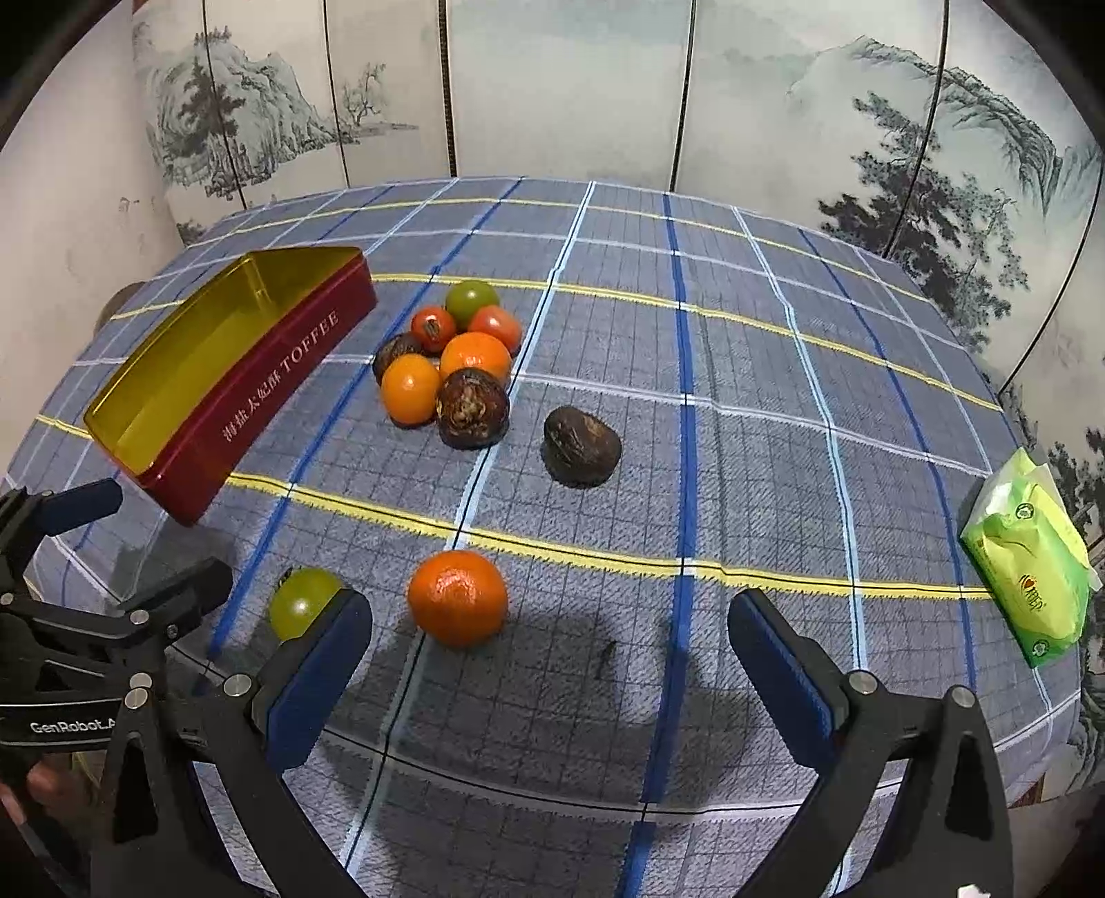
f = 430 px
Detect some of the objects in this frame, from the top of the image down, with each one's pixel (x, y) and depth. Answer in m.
green tomato: [464, 299]; 0.260 m
red tomato: [495, 321]; 0.247 m
red tomato: [434, 327]; 0.247 m
dark brown dried fruit: [403, 343]; 0.239 m
dark brown dried fruit: [472, 407]; 0.199 m
dark brown dried fruit: [579, 450]; 0.189 m
green tomato: [304, 594]; 0.140 m

